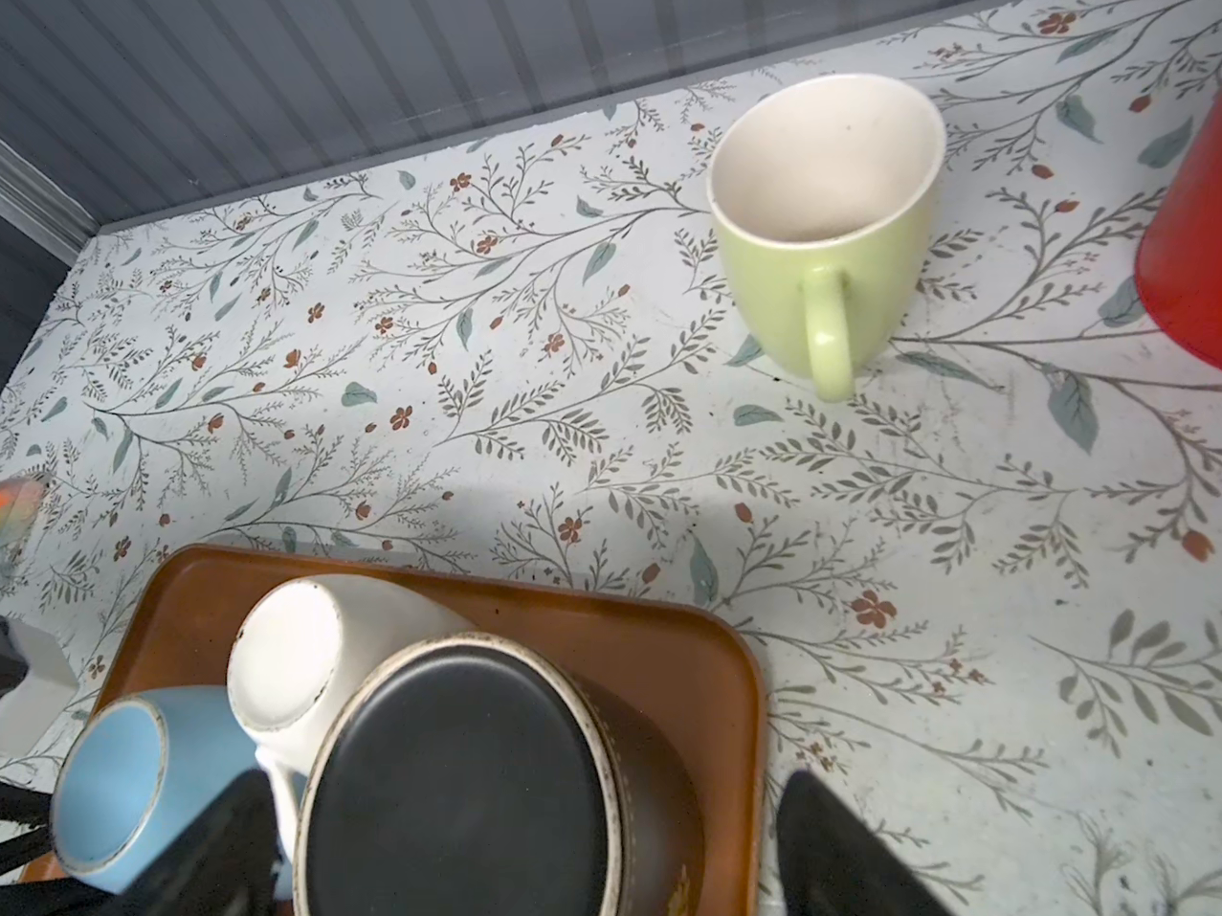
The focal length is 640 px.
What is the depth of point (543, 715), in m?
0.18
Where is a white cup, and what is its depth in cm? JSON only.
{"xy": [326, 625], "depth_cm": 23.4}
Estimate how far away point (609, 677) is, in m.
0.29
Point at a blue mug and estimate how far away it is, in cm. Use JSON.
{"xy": [161, 748], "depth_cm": 24.1}
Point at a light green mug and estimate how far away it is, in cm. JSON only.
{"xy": [824, 170], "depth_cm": 27.9}
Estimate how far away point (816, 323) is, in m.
0.23
